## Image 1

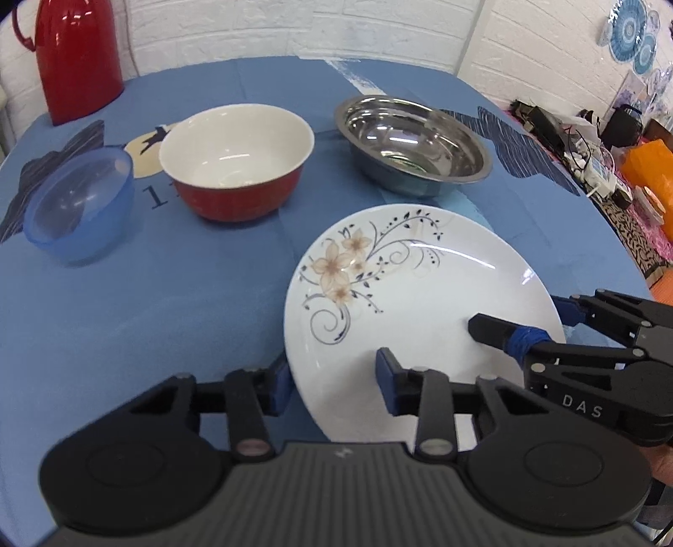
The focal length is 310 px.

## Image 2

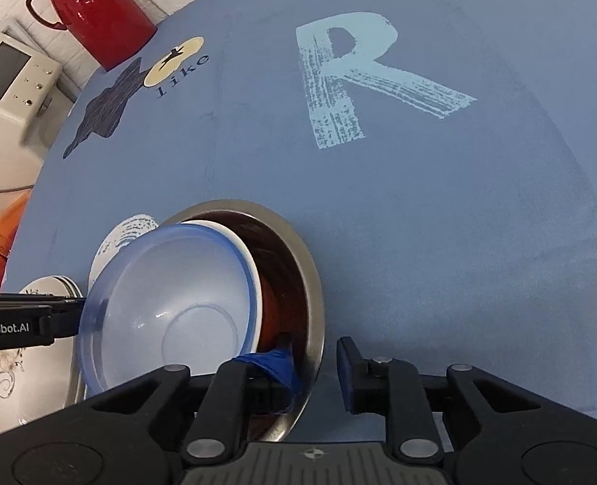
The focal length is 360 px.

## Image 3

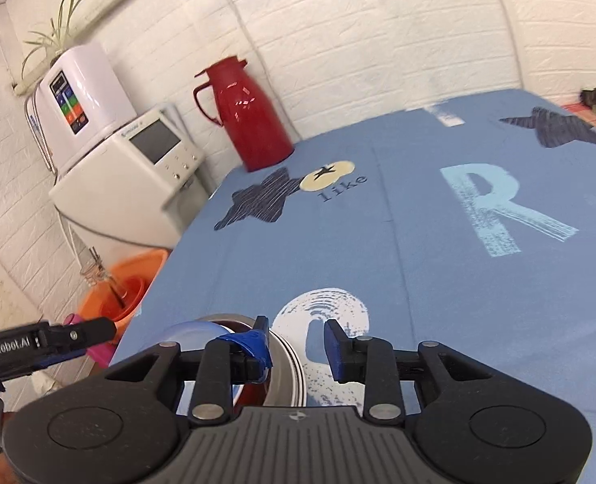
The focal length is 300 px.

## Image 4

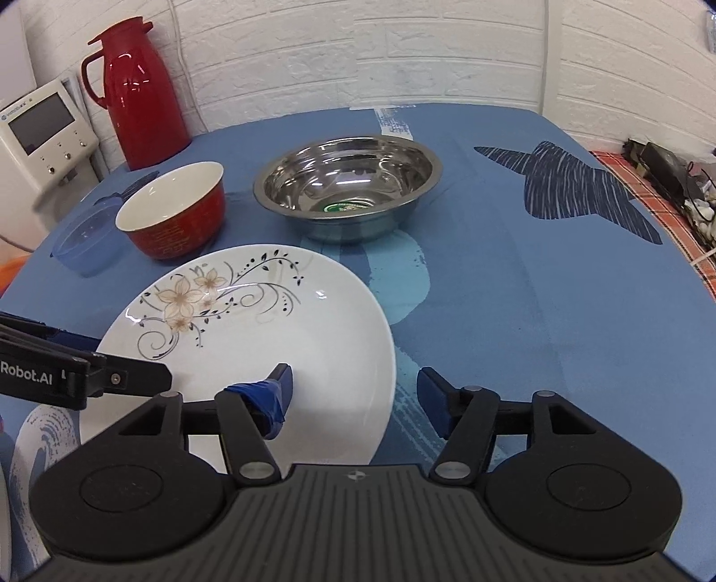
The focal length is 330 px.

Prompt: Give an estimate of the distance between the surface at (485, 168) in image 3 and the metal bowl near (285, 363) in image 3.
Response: Roughly 38.3cm.

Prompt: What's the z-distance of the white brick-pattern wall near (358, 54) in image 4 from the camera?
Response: Roughly 48.1cm.

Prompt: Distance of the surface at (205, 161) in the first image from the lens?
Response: Roughly 22.1cm.

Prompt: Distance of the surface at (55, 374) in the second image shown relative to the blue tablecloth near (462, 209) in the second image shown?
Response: Roughly 33.1cm.

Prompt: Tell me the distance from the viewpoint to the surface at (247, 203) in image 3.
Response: Roughly 60.0cm.

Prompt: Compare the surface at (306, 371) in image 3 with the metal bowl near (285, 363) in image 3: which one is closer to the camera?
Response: The metal bowl near (285, 363) in image 3.

